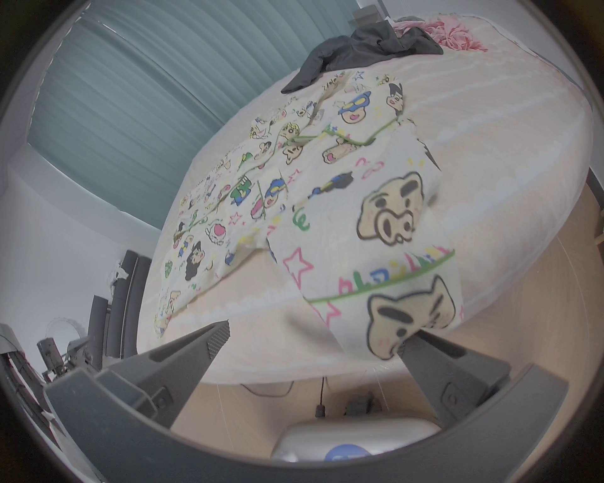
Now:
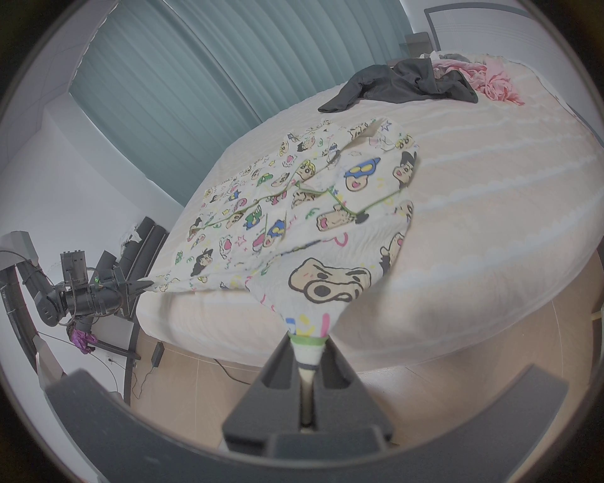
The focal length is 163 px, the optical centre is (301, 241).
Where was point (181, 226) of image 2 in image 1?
[164, 242]
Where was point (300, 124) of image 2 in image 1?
[265, 111]
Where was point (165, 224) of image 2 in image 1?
[148, 252]
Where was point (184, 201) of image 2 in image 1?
[160, 224]
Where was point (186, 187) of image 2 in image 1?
[160, 209]
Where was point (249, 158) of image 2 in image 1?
[218, 156]
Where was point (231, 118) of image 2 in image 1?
[191, 128]
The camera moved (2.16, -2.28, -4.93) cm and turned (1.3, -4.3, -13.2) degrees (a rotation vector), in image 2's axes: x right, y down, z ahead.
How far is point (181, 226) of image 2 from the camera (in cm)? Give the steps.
Same point in image 1: (164, 242)
Lens distortion: too large to triangulate
Estimated depth ≈ 59.0 cm
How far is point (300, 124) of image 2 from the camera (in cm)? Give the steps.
Same point in image 1: (265, 111)
Lens distortion: too large to triangulate
Estimated depth ≈ 55.5 cm
